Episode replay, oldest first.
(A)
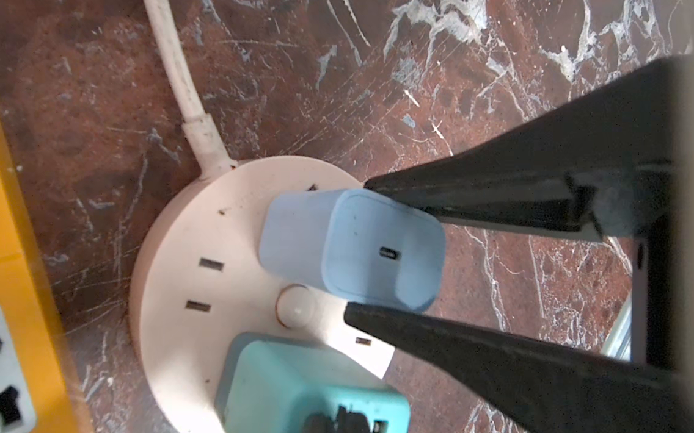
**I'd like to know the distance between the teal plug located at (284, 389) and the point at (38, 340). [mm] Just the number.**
66

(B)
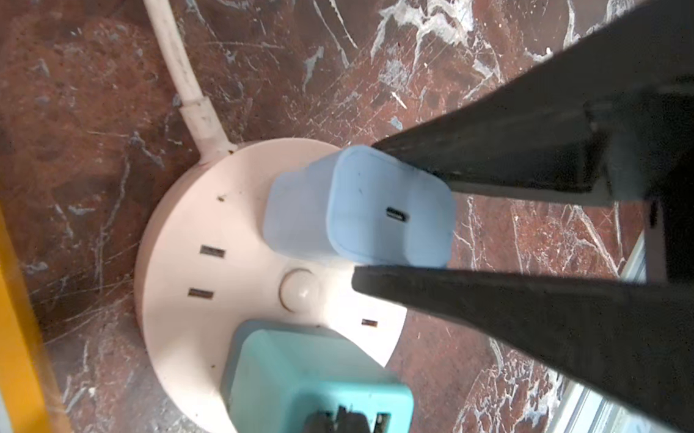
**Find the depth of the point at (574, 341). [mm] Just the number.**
72

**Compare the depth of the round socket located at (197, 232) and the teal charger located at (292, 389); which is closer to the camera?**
teal charger

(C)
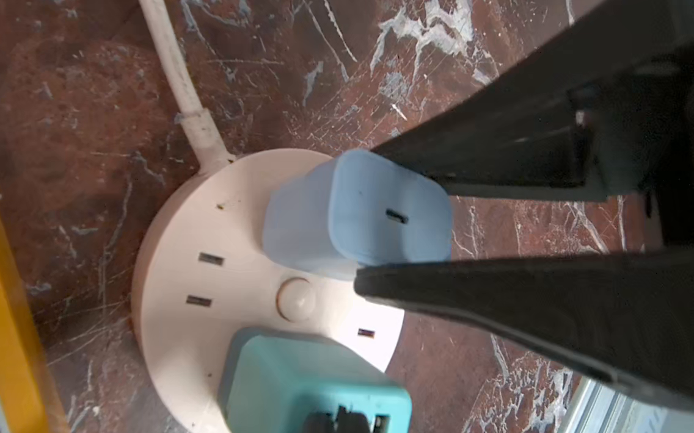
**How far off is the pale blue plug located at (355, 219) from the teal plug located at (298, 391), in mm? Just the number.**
40

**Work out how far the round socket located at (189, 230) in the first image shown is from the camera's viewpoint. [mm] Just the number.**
124

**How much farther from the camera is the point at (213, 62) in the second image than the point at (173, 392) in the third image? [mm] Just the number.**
32

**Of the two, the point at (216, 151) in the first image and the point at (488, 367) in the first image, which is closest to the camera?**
point at (488, 367) in the first image

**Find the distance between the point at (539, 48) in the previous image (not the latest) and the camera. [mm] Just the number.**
281

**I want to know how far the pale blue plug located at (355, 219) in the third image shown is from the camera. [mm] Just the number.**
102

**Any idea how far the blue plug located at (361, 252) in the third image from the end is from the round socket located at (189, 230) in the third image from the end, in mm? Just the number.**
55

